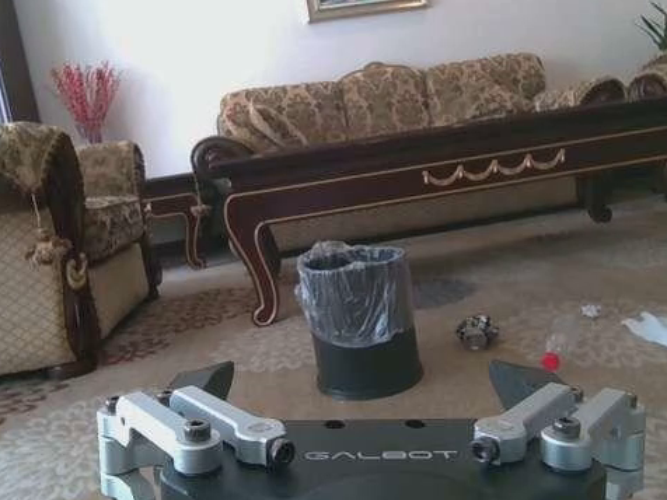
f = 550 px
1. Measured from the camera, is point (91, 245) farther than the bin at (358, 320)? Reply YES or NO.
YES
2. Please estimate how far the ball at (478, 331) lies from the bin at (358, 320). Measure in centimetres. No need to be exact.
Roughly 33 centimetres
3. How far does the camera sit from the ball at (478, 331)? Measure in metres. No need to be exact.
Roughly 1.22 metres
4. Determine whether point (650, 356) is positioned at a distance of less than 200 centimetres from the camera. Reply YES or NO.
YES
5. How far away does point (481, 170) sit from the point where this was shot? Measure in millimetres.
Roughly 1685 millimetres
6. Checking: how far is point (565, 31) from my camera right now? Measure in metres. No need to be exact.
Roughly 3.70 metres
